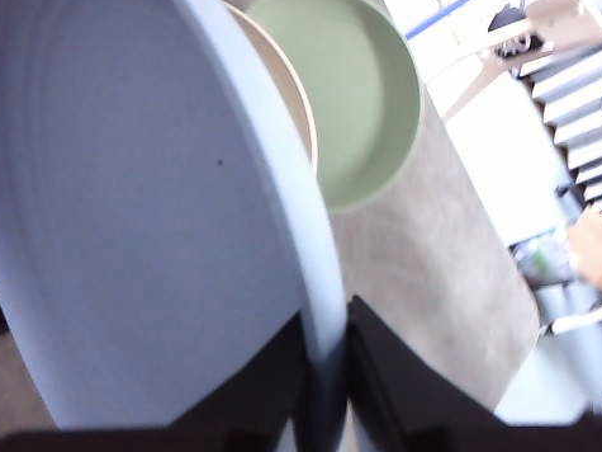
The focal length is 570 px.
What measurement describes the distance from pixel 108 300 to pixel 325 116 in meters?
0.332

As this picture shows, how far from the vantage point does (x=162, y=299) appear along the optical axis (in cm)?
18.5

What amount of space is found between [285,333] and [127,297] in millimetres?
107

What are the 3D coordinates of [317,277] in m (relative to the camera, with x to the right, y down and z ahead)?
(0.003, 0.009, 0.102)

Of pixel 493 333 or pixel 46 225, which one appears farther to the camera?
pixel 493 333

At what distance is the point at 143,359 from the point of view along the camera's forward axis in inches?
7.97

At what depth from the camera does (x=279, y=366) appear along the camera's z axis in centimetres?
9.8

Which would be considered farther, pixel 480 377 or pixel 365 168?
pixel 480 377

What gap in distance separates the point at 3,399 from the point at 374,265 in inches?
15.44

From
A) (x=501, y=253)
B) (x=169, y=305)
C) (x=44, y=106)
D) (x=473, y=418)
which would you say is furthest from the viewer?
(x=501, y=253)

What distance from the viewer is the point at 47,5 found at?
18.1cm

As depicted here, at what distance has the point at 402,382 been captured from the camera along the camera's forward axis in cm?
9.0

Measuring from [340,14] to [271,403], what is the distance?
443 mm

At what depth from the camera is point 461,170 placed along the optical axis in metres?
0.865

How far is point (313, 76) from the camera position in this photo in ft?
1.650

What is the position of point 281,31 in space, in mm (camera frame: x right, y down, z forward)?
(-16, -168, 492)

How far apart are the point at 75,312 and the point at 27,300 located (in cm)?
2.3

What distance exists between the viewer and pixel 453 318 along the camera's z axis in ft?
2.391

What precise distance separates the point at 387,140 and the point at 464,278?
13.66 inches

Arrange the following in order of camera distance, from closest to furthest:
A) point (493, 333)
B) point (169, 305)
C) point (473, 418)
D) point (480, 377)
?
point (473, 418) < point (169, 305) < point (480, 377) < point (493, 333)

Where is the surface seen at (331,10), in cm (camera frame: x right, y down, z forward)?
(2.5, -18.1, 47.6)

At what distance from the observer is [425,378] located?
9.2cm

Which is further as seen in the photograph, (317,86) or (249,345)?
(317,86)
